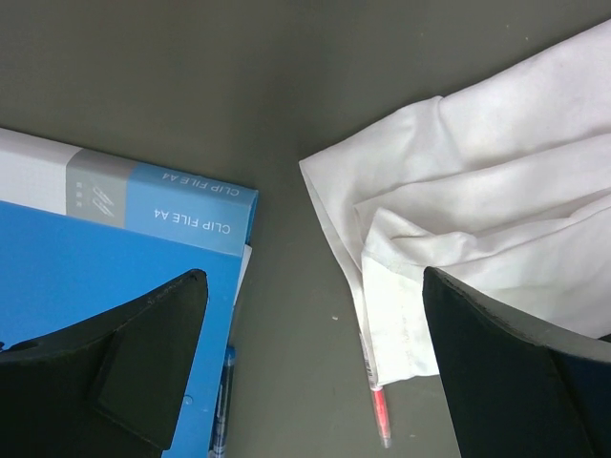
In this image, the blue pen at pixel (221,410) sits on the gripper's left.
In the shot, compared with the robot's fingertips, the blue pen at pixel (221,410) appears lower.
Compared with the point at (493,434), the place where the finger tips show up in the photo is higher.
